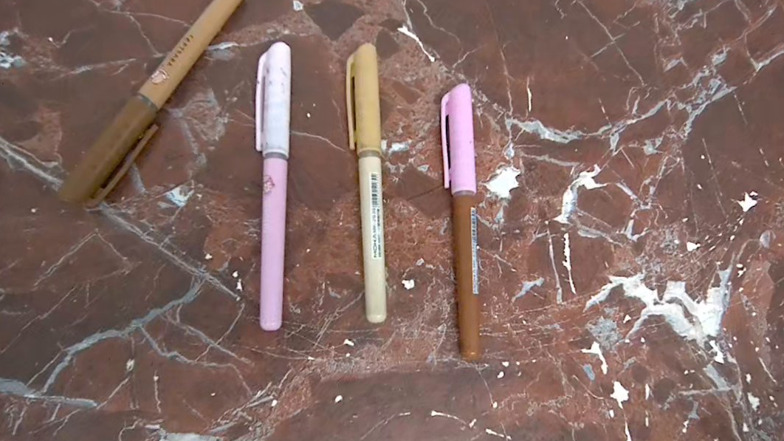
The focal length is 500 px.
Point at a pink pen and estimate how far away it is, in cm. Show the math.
Position in the image: (275, 64)
Endpoints: (269, 330), (273, 44)
Apparent size = √((273 - 269)² + (330 - 44)²) = 286 px
True size ≈ 13.8 cm
Distance = focal length · true size / apparent size = 500 · 13.8 / 286 = 24.1 cm
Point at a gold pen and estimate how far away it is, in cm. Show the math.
Position in the image: (364, 91)
Endpoints: (360, 47), (373, 322)
Apparent size = √((373 - 360)² + (322 - 47)²) = 275 px
True size ≈ 13.8 cm
Distance = focal length · true size / apparent size = 500 · 13.8 / 275 = 25.1 cm
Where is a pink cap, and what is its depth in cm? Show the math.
Position in the image: (457, 107)
Endpoints: (454, 87), (461, 192)
Apparent size = √((461 - 454)² + (192 - 87)²) = 105 px
True size ≈ 5.6 cm
Distance = focal length · true size / apparent size = 500 · 5.6 / 105 = 26.7 cm
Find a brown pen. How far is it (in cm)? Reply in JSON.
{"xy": [108, 159], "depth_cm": 23.8}
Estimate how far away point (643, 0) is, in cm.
32.1
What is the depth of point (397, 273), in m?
0.261
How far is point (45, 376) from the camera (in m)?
0.226
